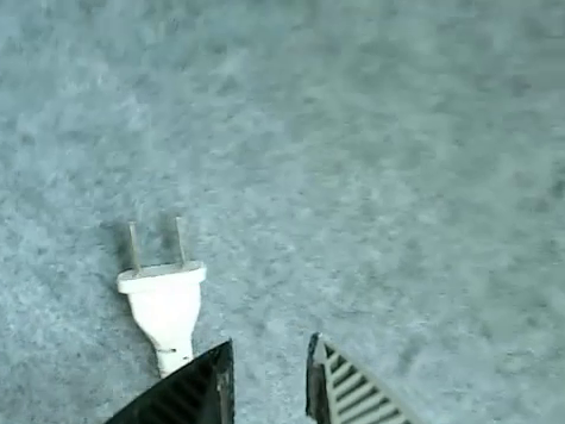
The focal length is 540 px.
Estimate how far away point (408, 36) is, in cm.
15.4
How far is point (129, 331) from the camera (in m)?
0.17
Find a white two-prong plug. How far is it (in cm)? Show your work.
Position in the image: (163, 292)
Edges: (131, 308), (204, 272)
Span in the image = sqrt((204 - 131)**2 + (308 - 272)**2) = 81 px
Real span ~ 2.4 cm
Depth = focal length * real span / span in the image = 540 * 2.4 / 81 = 16.0 cm
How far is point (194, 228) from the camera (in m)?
0.16
